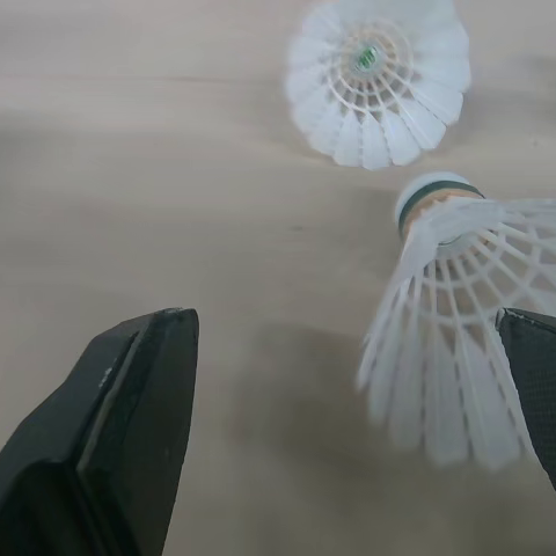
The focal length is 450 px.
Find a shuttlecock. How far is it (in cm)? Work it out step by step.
Pixel: (378, 80)
Endpoints: (285, 84), (468, 84)
Apparent size = 468 − 285 = 183 px
Actual size ≈ 7.1 cm
Depth = focal length × actual size / apparent size = 450 × 7.1 / 183 = 17.5 cm
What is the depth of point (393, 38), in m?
0.17
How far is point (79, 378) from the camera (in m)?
0.07
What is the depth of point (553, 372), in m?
0.08
